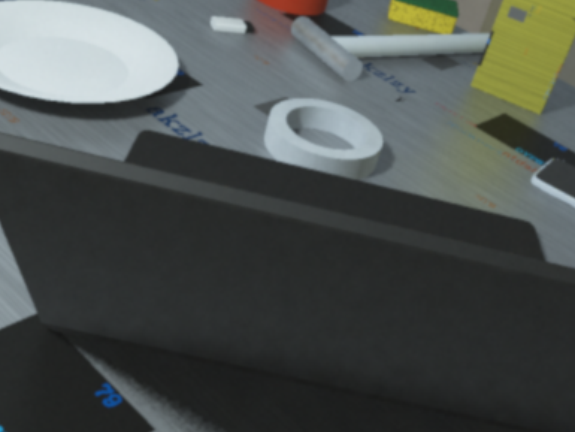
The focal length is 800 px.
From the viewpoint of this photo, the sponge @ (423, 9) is 1.049 meters away.
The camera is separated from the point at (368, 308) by 0.358 meters.
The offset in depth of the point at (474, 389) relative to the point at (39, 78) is -0.273 meters.
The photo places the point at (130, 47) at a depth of 0.792 meters.
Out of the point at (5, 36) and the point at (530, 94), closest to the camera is the point at (5, 36).
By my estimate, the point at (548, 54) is 0.881 meters from the camera.
